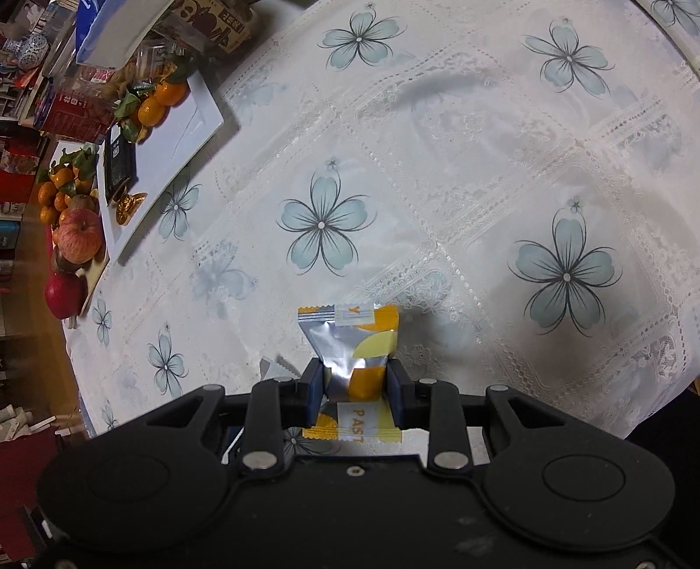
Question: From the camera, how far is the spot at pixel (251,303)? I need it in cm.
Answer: 27 cm

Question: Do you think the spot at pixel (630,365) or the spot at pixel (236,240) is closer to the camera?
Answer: the spot at pixel (630,365)

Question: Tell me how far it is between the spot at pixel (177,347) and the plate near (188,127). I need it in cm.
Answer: 24 cm

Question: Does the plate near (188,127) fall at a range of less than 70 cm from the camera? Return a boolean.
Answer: true

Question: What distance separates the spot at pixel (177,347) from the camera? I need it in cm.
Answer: 31 cm

